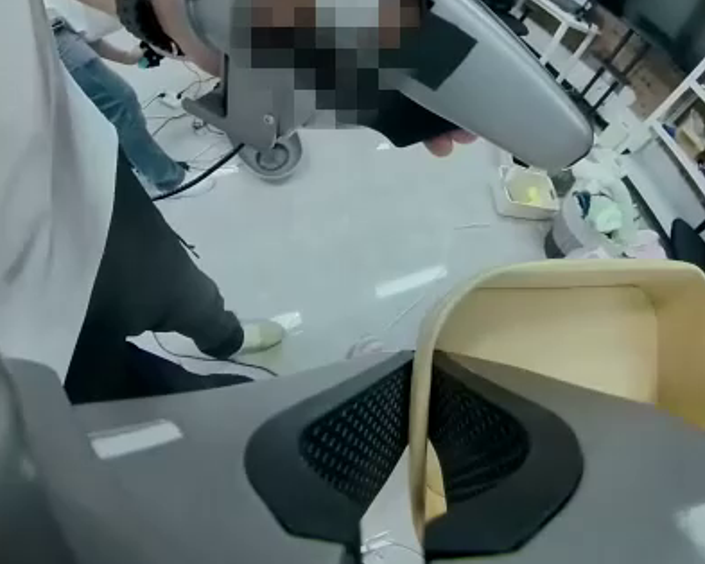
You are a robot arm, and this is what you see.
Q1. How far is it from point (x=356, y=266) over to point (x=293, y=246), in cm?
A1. Approximately 23.9 cm

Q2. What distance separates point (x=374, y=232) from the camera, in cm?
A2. Approximately 105.0 cm

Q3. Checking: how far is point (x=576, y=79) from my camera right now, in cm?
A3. Approximately 155.4 cm

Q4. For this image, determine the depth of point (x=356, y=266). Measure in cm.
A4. Approximately 100.6 cm

